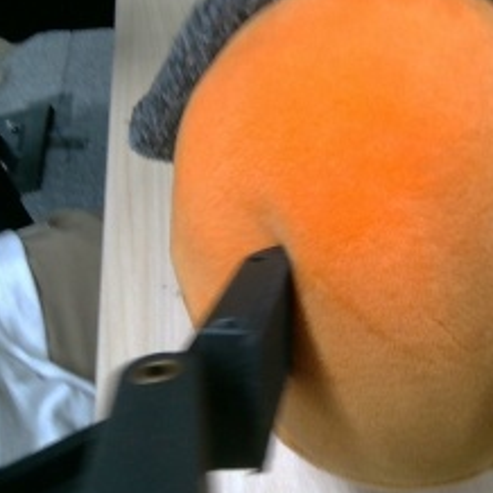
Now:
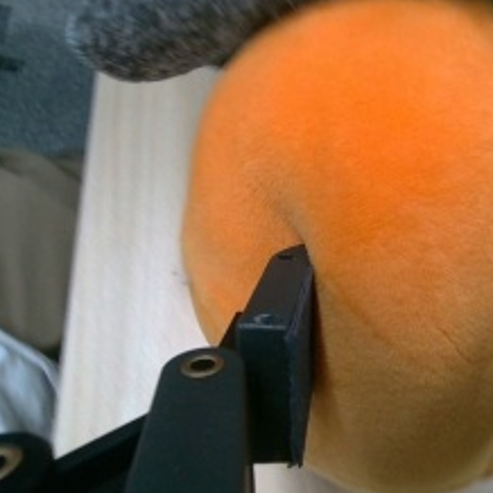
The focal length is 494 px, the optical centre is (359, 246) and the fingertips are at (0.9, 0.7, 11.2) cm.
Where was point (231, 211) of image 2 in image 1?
[207, 215]
